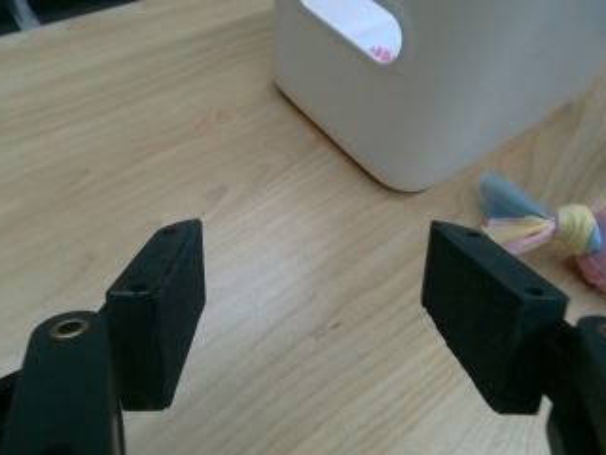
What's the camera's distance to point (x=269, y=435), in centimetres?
19.5
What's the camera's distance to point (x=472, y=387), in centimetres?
22.4
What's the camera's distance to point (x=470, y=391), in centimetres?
22.2
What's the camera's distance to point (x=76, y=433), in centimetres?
4.6
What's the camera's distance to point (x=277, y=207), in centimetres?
27.1
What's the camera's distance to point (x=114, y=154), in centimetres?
27.5
